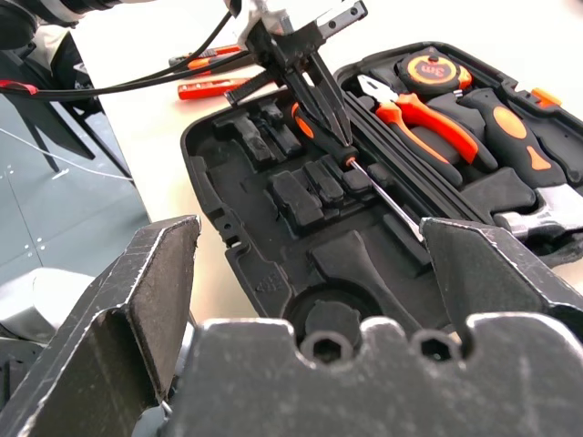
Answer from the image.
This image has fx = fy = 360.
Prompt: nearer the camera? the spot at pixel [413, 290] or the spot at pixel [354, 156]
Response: the spot at pixel [413, 290]

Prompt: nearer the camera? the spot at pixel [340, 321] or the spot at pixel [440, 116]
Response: the spot at pixel [340, 321]

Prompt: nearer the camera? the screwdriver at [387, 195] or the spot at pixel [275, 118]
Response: the screwdriver at [387, 195]

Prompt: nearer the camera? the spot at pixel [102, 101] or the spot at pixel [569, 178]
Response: the spot at pixel [569, 178]

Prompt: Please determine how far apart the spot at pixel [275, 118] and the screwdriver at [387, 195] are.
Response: 4.7 in

